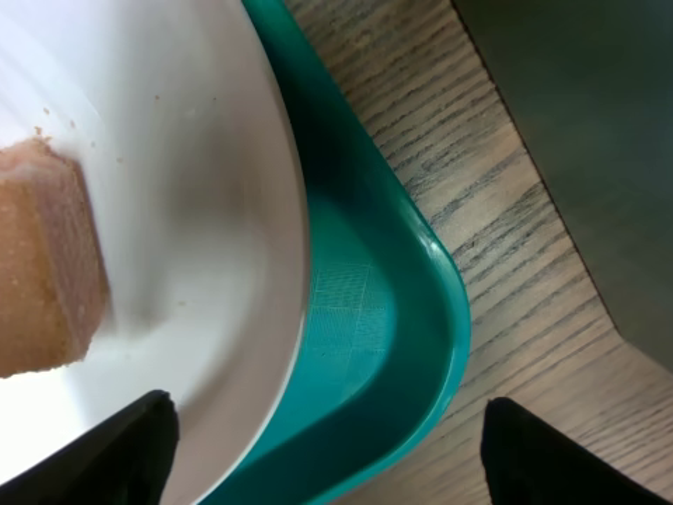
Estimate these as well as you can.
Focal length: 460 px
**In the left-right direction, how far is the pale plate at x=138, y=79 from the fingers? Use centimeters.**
left by 3.6 cm

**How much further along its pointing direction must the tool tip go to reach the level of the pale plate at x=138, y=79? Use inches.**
0.9 in

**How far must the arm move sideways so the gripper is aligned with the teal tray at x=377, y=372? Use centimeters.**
right by 1.4 cm

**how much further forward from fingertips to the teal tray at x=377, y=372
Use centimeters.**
3.0 cm

